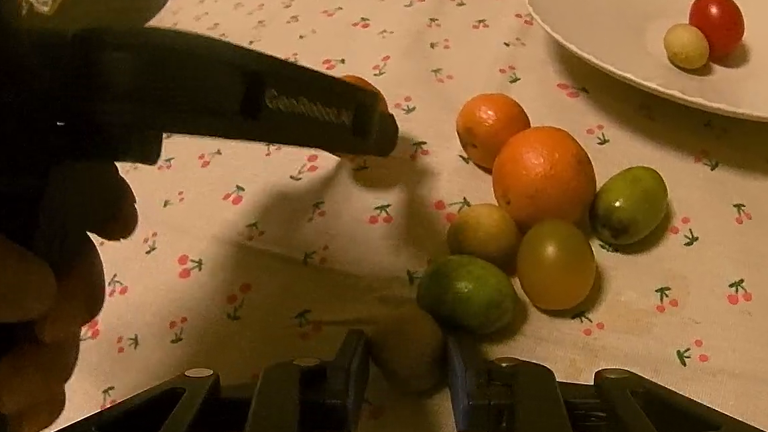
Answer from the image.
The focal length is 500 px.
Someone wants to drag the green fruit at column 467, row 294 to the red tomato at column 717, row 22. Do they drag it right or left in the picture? Right
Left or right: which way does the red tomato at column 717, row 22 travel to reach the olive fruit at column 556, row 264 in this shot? Left
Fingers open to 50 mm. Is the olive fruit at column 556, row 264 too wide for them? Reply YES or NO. NO
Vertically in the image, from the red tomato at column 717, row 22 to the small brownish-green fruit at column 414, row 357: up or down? Down
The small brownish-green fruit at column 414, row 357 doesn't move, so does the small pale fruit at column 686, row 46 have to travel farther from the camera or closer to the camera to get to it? Closer
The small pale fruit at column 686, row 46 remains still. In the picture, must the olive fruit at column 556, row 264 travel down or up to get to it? Up
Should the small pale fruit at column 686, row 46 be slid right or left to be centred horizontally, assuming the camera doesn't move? Left
